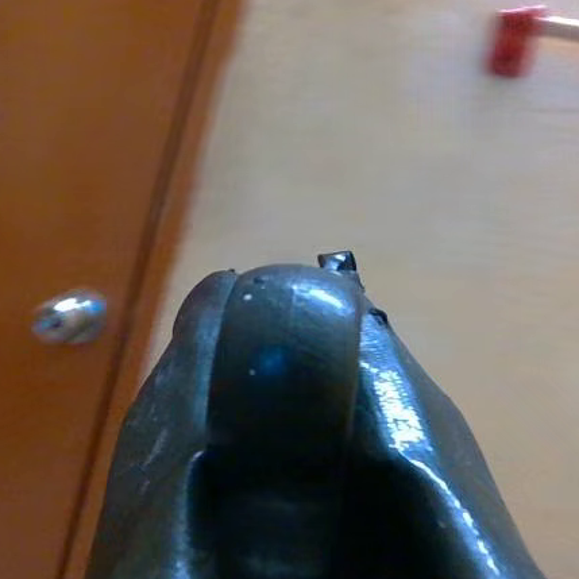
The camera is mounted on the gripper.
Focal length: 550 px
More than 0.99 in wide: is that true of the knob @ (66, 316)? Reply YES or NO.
YES
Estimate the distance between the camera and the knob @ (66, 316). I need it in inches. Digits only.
23
